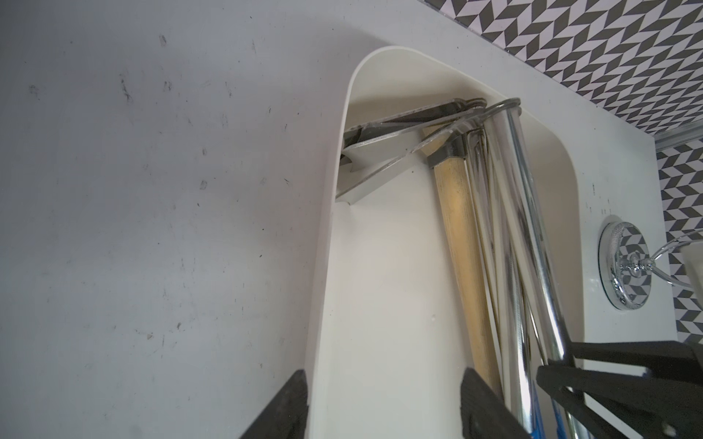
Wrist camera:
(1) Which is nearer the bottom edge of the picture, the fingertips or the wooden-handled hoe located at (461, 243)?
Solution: The fingertips.
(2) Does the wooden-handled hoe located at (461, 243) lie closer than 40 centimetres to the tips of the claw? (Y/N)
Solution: Y.
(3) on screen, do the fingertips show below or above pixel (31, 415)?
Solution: Above.
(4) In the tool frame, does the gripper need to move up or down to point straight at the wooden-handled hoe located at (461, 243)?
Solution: Down.
